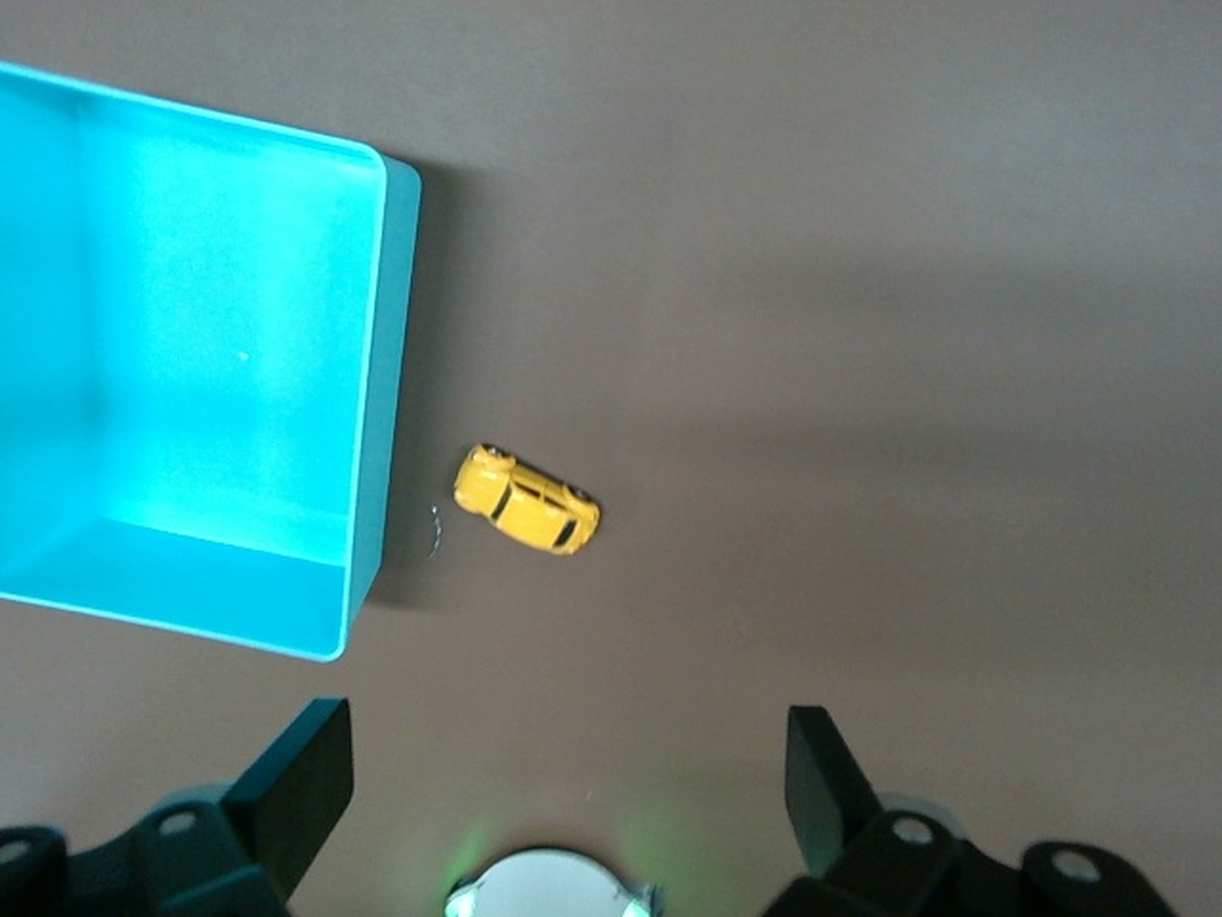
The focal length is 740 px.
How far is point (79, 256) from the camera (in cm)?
47.8
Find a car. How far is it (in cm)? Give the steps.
Pixel: (527, 503)
Edge pixels: (458, 469), (593, 537)
Size in the image = sqrt((593 - 458)^2 + (537 - 469)^2) = 151 px
Actual size ≈ 10.8 cm
Depth = focal length * actual size / size in the image = 740 * 10.8 / 151 = 52.9 cm
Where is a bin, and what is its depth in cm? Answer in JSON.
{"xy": [373, 383], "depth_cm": 45.2}
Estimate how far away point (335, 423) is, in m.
0.535
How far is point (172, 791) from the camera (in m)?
0.661
